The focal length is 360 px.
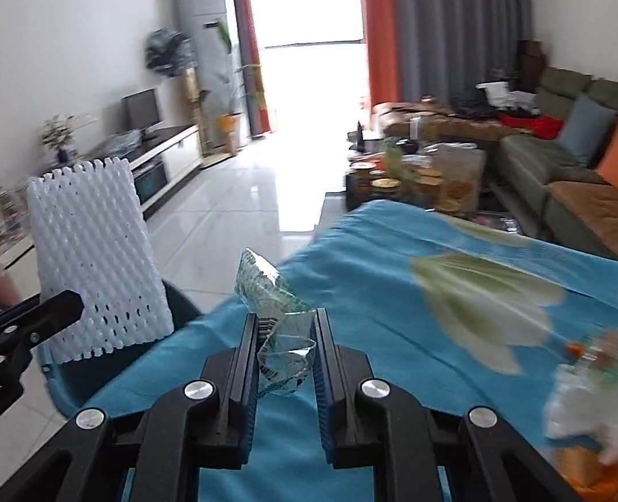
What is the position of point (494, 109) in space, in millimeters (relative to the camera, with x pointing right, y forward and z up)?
(1519, 2416, 1115)

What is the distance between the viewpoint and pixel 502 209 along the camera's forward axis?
1136 mm

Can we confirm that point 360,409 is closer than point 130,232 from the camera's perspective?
Yes

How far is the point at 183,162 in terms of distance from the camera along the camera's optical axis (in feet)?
9.181

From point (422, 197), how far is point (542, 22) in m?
3.367

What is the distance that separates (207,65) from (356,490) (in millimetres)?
3720

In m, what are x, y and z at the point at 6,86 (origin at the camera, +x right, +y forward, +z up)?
(-1.676, 1.275, 0.915)

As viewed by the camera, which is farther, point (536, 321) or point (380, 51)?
point (380, 51)

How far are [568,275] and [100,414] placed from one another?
0.406m

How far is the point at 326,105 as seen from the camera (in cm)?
388.0

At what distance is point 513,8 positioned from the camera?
2702 mm

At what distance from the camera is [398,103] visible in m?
3.184

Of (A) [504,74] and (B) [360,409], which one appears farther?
(A) [504,74]

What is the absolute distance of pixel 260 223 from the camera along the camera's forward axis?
85.31 inches

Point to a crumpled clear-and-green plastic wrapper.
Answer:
[278, 316]

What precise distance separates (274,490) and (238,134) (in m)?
3.684

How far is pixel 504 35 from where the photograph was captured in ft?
9.491

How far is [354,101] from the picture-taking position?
12.485 ft
